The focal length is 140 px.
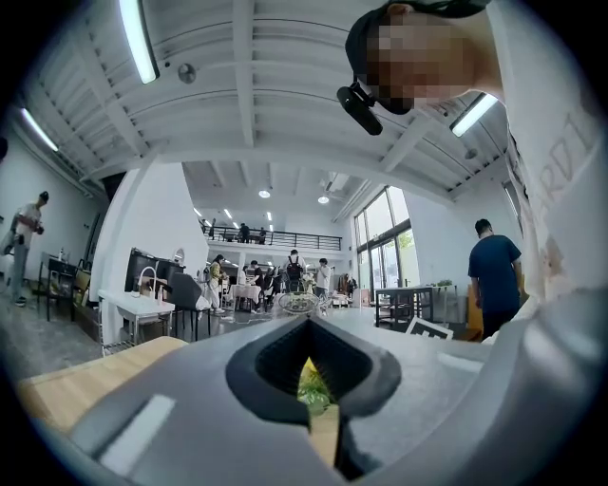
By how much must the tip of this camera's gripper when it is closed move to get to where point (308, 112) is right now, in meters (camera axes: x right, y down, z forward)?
(0.023, -1.535, 1.156)

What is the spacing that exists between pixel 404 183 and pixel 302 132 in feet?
5.49

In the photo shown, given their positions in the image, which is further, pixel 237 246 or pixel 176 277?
pixel 237 246

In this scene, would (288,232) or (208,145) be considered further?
(288,232)

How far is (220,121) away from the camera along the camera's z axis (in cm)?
128.8

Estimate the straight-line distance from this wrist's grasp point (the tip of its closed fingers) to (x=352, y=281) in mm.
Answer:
6152

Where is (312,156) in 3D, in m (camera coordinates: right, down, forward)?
(0.081, -1.107, 1.620)

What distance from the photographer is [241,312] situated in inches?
131.52

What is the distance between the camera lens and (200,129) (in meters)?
1.33

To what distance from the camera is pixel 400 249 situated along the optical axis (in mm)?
3964

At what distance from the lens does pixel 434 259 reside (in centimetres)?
258.5

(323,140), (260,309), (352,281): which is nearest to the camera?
(323,140)

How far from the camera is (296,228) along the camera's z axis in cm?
662.7

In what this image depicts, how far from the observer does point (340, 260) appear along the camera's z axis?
664.7 cm

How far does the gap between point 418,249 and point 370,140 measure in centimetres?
290.0

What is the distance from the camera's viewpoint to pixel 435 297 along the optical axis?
6.860 feet

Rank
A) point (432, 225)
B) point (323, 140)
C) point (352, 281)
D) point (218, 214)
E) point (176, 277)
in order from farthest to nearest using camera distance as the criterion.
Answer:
point (218, 214) → point (352, 281) → point (432, 225) → point (323, 140) → point (176, 277)

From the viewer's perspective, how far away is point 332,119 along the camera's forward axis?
52.20 inches

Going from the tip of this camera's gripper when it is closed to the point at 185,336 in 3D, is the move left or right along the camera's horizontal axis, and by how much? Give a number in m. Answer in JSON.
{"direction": "left", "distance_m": 1.565}

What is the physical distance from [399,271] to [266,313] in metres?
4.05

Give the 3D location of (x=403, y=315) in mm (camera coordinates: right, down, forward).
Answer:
(1919, 1397, 2333)

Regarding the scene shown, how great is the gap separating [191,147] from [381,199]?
5624 millimetres

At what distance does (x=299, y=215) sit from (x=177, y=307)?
6020mm

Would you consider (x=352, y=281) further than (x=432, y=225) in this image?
Yes

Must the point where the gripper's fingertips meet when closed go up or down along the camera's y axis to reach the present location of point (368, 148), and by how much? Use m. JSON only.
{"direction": "up", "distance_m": 1.377}

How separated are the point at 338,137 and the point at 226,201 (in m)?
6.47

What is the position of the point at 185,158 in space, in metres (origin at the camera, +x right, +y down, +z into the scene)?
(-1.666, -1.210, 1.469)
